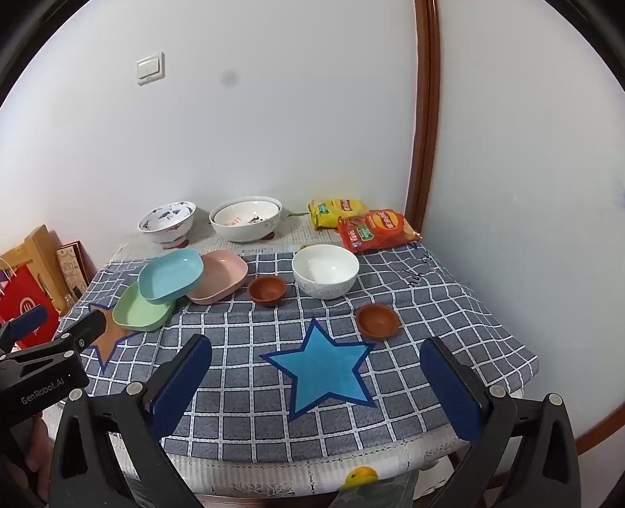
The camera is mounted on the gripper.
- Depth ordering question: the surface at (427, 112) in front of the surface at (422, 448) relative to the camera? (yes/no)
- No.
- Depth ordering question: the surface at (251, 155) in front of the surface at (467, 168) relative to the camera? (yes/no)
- No.
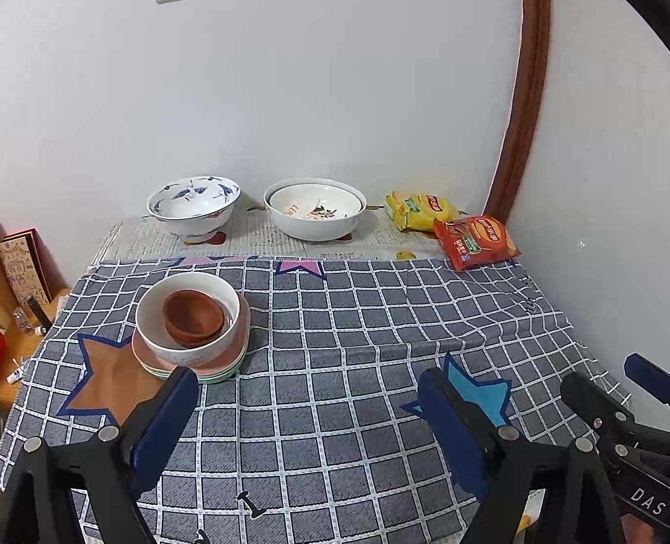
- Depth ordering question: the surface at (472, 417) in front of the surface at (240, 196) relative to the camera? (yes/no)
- Yes.
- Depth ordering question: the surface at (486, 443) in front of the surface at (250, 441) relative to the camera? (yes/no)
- Yes.
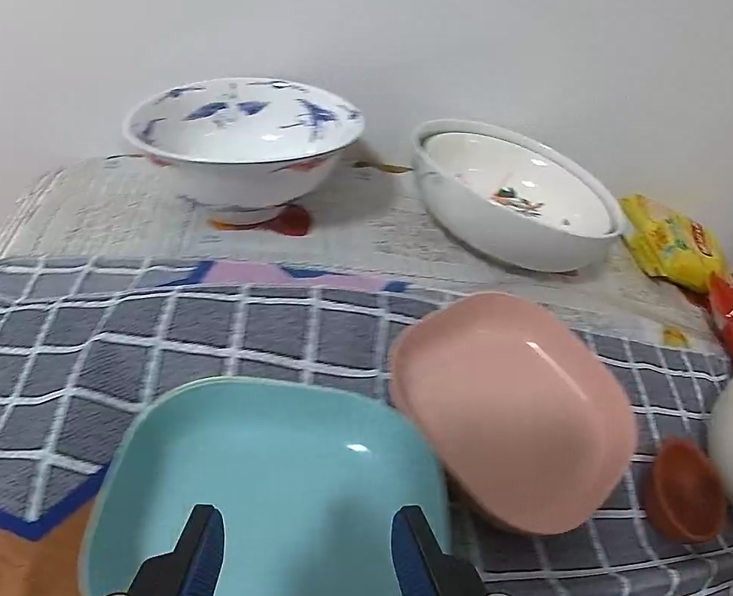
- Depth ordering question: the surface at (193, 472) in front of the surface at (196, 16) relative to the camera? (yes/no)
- Yes.
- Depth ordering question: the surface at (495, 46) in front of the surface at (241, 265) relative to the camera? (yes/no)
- No.
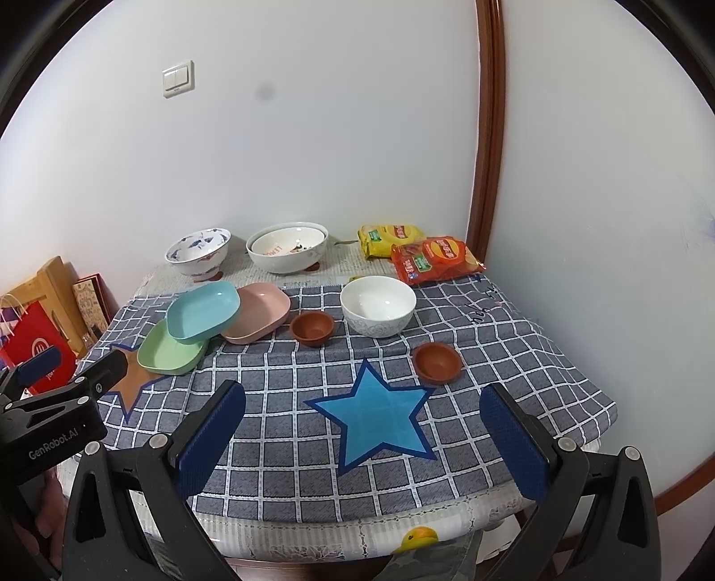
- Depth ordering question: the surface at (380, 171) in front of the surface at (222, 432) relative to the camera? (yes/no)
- No.
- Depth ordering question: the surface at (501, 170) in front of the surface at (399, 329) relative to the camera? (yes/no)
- No.
